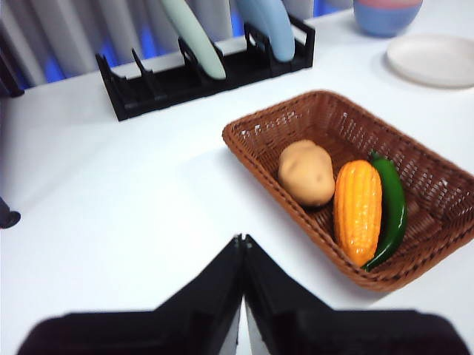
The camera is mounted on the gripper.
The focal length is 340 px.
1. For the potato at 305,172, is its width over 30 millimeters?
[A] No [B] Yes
B
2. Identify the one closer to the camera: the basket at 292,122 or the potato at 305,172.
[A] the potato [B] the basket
A
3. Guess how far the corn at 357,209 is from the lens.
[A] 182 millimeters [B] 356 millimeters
B
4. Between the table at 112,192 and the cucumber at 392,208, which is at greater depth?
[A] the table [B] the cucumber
A
